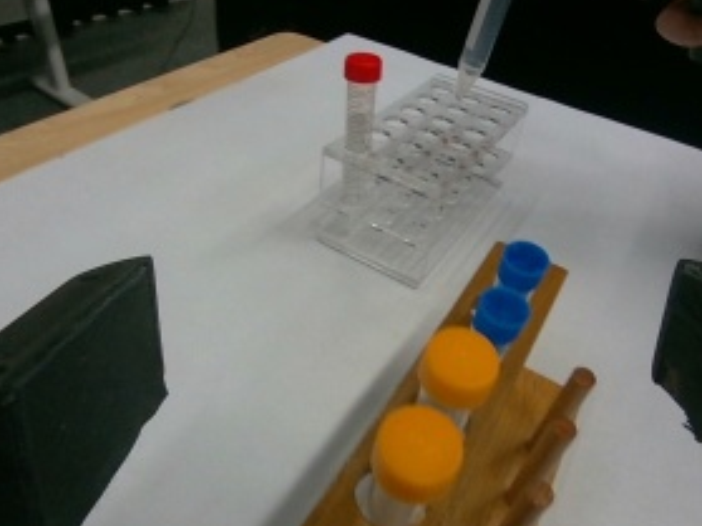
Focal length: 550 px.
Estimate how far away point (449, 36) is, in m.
1.133
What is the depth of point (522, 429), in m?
0.262
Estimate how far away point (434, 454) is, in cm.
12.7
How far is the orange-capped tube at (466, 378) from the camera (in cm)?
14.3
